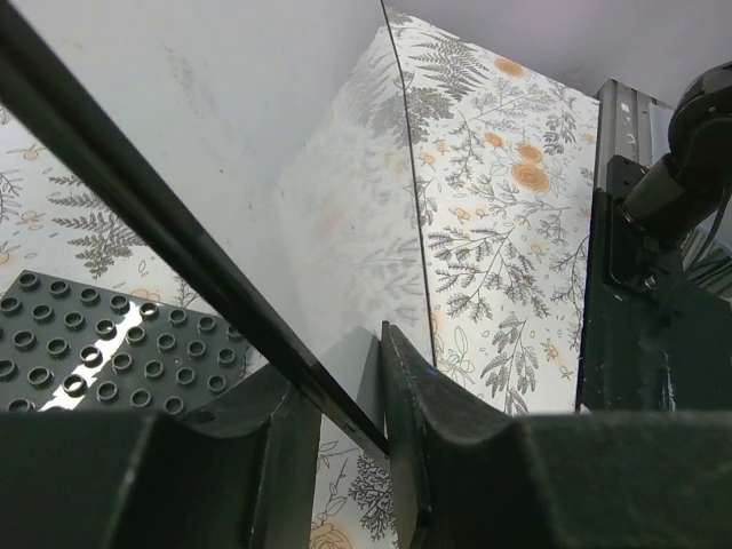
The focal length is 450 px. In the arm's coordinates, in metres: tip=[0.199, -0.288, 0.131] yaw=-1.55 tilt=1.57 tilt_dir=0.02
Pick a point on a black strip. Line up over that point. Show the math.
Black strip: pixel (39, 90)
Going straight down, the gripper lands at: (306, 443)
Gap right in the picture ≈ -0.054 m
Gap up in the picture ≈ -0.039 m (measured parallel to the ground, though from here the point appears above the landing spot)
Picture right, in the arm's axes = (cos(yaw), sin(yaw)) = (cos(-1.55), sin(-1.55)) = (0.021, -1.000)
Picture up, in the arm's axes = (-sin(yaw), cos(yaw)) = (1.000, 0.021)
Move = gap right × picture right + gap up × picture up = -0.054 × (0.021, -1.000) + (-0.039) × (1.000, 0.021) = (-0.040, 0.053) m
Goal = tip + move = (0.199, -0.288) + (-0.040, 0.053) = (0.159, -0.235) m
Distance to move = √((-0.040)² + 0.053²) = 0.066 m
Lined up already (within 0.02 m)? 0.066 ≥ 0.02, so no
